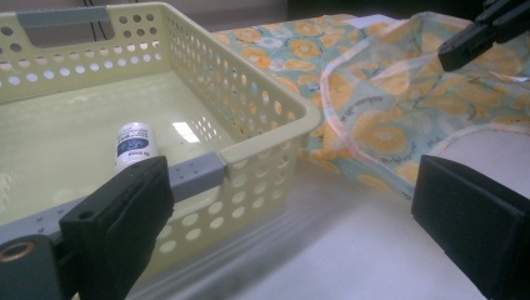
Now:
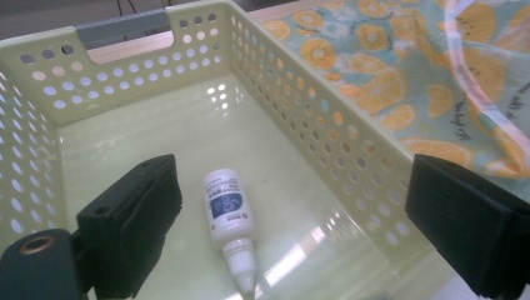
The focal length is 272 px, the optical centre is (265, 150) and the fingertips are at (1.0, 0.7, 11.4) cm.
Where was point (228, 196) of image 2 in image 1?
[134, 139]
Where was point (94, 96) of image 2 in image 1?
[33, 79]
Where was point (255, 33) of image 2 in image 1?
[189, 29]
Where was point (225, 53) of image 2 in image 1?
[165, 51]
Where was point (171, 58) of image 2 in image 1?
[112, 50]
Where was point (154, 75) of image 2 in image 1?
[95, 65]
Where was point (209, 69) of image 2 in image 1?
[150, 65]
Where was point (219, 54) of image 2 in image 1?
[159, 52]
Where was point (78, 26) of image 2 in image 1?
[19, 12]
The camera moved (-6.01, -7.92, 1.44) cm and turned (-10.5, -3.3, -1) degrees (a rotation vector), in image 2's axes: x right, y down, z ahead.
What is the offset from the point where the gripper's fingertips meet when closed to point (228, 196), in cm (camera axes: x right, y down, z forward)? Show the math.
Same point in image 1: (134, 139)
Lens distortion: small
Corrected for the turn = (134, 139) rotated by (10.5, 3.3, 1) degrees = (150, 87)
Shift in y = 87 − 196 = -109 px
Pixels from centre = 87 − 150 = -63 px
Depth = (focal length × move down − pixels from centre × move ahead) / shift = (272 × (-7.92) − (-63) × 1.44) / (-109) = (-2154.24 − (-90.72)) / (-109) = -2063.52 / (-109) = 18.9 cm
Right of the camera = (x − centre x) × depth / focal length = (228 − 265) × 18.9 / 272 = -2.6 cm
Down from the camera = (y − centre y) × depth / focal length = (196 − 150) × 18.9 / 272 = 3.2 cm
Offset = (right, down, depth) − fingertips = (-2.6, 3.2, 18.9) − (1.0, 0.7, 11.4) = (-3.6, 2.5, 7.5) cm
If I closed now, would that point be between the fingertips? no
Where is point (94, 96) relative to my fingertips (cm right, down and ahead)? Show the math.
Same point in image 1: (33, 79)
Lens distortion: small
Corrected for the turn = (33, 79) rotated by (10.5, 3.3, 1) degrees = (46, 23)
Shift in y = 23 − 96 = -73 px
Pixels from centre = 23 − 150 = -127 px
Depth = (focal length × move down − pixels from centre × move ahead) / shift = (272 × (-7.92) − (-127) × 1.44) / (-73) = (-2154.24 − (-182.88)) / (-73) = -1971.36 / (-73) = 27.0 cm
Right of the camera = (x − centre x) × depth / focal length = (94 − 265) × 27.0 / 272 = -17.0 cm
Down from the camera = (y − centre y) × depth / focal length = (96 − 150) × 27.0 / 272 = -5.4 cm
Offset = (right, down, depth) − fingertips = (-17.0, -5.4, 27.0) − (1.0, 0.7, 11.4) = (-18.0, -6.1, 15.6) cm
If I closed now, would that point be between the fingertips? no
